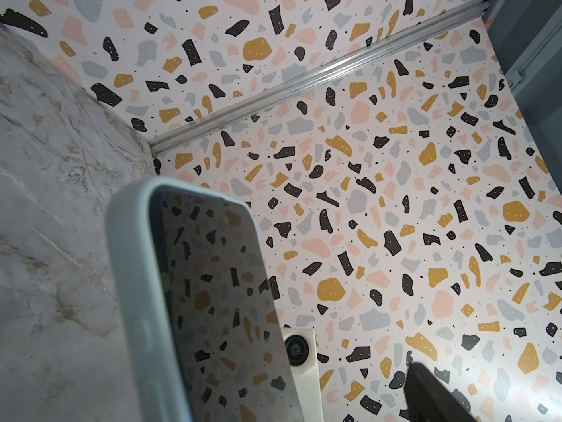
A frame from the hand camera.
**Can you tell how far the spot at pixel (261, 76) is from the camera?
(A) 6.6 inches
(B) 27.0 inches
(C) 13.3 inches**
B

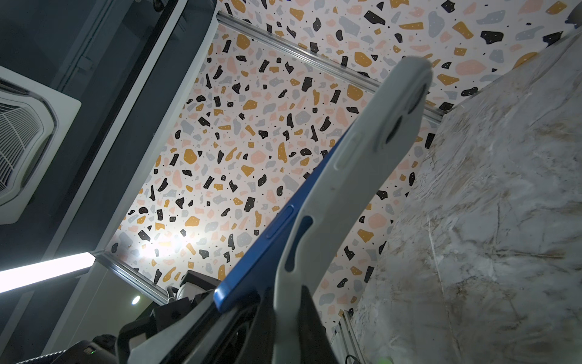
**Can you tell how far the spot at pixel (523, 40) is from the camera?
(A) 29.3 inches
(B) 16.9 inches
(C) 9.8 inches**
B

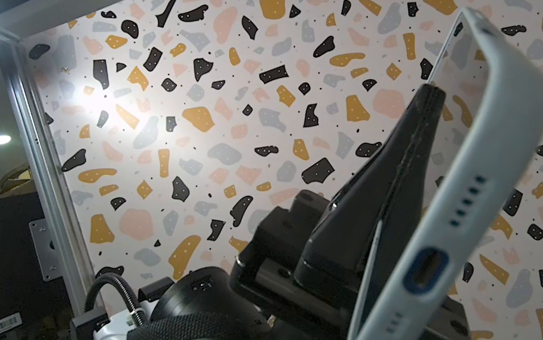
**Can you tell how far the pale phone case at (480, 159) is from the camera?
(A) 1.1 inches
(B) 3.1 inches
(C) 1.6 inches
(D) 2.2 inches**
D

